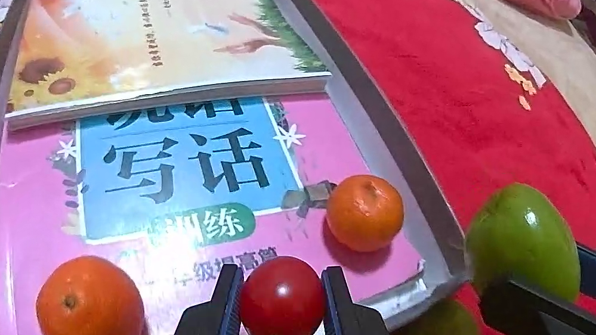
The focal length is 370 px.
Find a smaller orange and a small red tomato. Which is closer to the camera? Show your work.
Smaller orange: pixel (365, 213), depth ≈ 16.4 cm
Small red tomato: pixel (281, 301), depth ≈ 10.2 cm
Comparison: 10.2 < 16.4
Answer: small red tomato
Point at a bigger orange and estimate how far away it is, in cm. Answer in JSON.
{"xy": [90, 312], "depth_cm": 9.8}
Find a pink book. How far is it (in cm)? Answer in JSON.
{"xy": [197, 191], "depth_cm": 17.6}
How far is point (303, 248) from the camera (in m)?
0.176
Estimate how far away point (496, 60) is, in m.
0.339
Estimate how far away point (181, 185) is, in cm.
17.5
